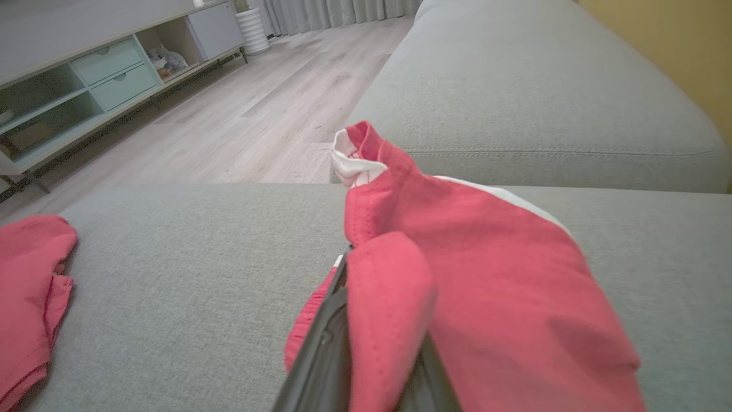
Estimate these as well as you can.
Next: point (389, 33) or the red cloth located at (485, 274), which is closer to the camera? the red cloth located at (485, 274)
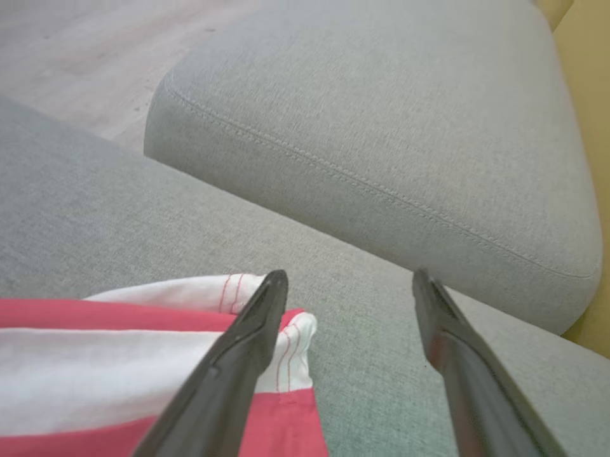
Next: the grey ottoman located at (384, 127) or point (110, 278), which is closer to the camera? point (110, 278)
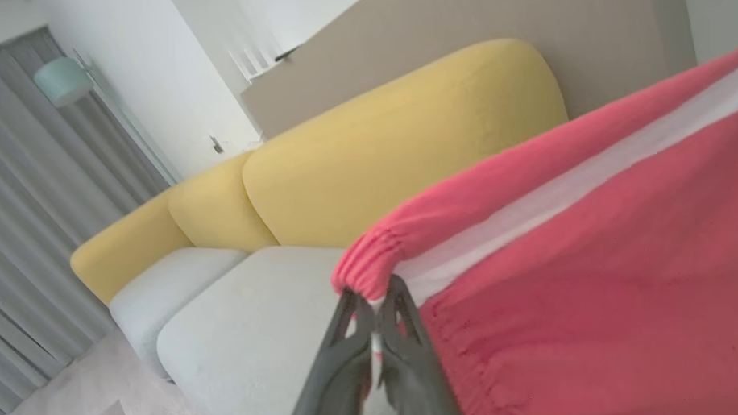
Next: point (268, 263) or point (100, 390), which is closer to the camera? point (268, 263)
